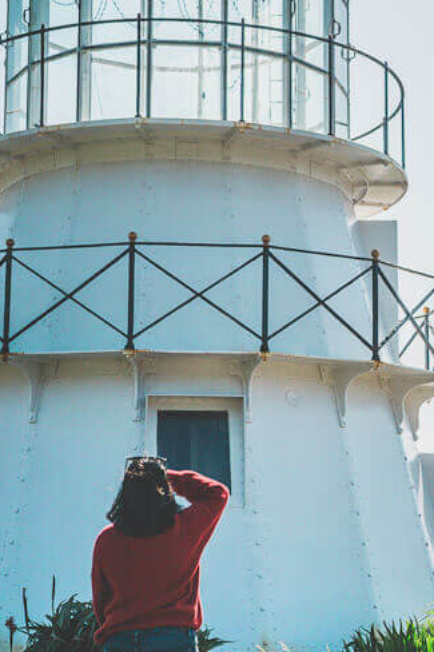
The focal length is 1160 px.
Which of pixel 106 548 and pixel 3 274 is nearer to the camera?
pixel 106 548

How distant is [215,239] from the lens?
46.8 ft

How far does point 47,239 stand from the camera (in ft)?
48.0

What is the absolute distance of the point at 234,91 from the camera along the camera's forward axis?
15595 mm

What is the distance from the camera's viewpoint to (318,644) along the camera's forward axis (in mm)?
12821

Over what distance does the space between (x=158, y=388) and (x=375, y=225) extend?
15.4ft

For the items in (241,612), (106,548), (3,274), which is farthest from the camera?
(3,274)

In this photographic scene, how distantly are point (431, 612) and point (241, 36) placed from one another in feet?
24.2

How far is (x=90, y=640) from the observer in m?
11.9

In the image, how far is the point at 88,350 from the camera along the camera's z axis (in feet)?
44.1

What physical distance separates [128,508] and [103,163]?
9103 millimetres

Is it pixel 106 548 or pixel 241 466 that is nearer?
pixel 106 548

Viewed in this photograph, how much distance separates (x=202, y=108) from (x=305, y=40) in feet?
5.31

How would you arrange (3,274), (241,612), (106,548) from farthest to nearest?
(3,274) > (241,612) > (106,548)

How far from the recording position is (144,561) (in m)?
6.20

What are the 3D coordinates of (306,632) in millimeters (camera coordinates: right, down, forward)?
(990, 3390, 12809)

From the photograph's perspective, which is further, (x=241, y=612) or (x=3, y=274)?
(x=3, y=274)

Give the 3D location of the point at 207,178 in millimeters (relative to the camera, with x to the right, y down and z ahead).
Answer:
(-117, -1857, 14617)

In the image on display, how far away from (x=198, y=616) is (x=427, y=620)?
8008mm

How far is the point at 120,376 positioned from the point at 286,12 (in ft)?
16.6

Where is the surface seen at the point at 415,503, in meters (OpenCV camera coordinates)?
(2.54, 2.26, 14.76)

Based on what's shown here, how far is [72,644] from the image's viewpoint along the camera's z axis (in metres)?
12.0

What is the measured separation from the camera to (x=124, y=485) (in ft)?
20.8
